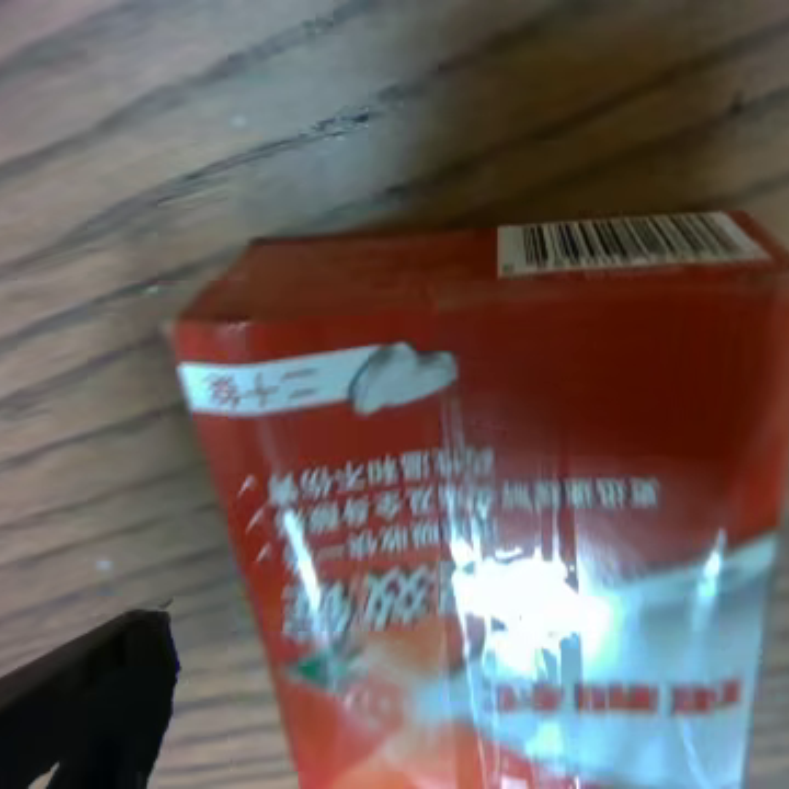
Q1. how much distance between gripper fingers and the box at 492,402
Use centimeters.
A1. roughly 3.7 centimeters

